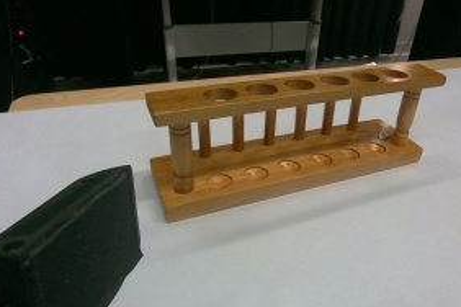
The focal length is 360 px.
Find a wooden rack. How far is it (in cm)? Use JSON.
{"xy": [211, 178], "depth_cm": 27.7}
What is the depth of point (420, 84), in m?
0.29
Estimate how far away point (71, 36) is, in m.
1.65
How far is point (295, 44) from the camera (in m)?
1.90
